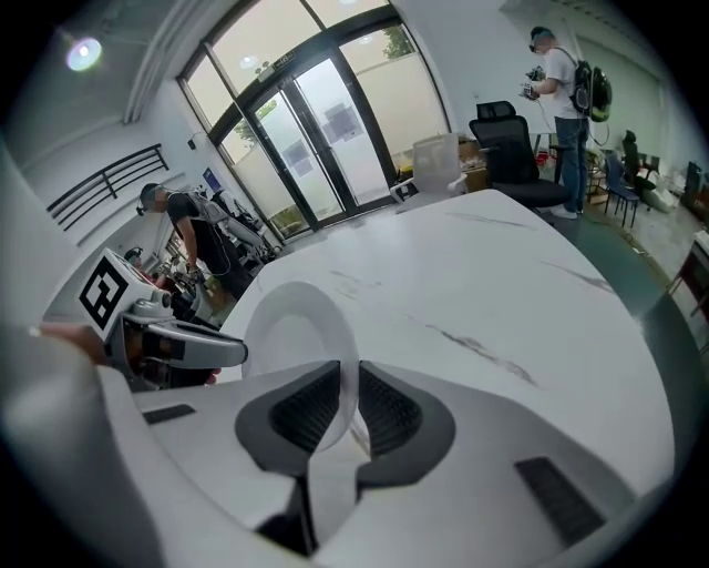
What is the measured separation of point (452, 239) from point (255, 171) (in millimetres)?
3484

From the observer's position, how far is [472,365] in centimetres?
11.3

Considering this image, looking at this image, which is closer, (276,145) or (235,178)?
(276,145)

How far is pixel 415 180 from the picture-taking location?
1342 millimetres

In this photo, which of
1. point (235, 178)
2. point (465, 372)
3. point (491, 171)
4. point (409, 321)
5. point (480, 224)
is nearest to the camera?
point (465, 372)

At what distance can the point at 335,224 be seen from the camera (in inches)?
116.63

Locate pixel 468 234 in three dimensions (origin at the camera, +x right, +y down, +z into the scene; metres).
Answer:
(0.180, -0.070, 0.223)

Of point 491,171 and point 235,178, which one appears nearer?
point 491,171

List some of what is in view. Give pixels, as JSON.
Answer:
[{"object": "lamp", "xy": [83, 50]}, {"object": "railing", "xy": [104, 183]}]

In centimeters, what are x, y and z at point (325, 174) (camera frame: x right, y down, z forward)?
(-41.9, -164.6, 235.5)

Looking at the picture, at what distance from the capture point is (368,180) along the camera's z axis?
2.343 m

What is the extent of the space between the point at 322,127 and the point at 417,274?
2773mm

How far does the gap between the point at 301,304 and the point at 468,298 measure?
16.8 centimetres

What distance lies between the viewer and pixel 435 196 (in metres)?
1.175

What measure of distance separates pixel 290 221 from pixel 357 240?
321.6cm

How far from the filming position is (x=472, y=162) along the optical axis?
49.46 inches

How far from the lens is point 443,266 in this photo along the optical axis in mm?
204

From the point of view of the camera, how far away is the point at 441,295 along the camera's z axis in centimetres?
17.6
